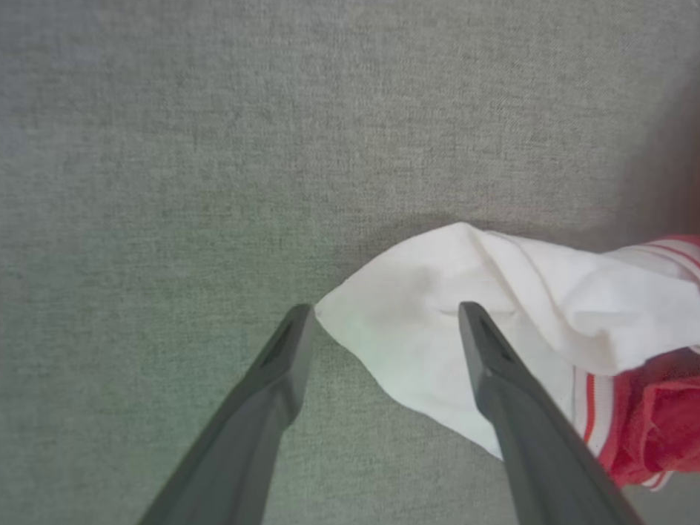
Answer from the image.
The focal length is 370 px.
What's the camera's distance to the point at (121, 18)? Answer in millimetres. The camera is 120 mm from the point at (121, 18).
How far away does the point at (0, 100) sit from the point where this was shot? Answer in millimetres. That's 120 mm.
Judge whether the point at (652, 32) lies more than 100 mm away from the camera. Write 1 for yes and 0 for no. 1
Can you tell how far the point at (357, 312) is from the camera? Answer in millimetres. Close to 125 mm.
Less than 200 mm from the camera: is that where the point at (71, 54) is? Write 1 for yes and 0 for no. 1
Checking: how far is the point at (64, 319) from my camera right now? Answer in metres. 0.125 m or so.
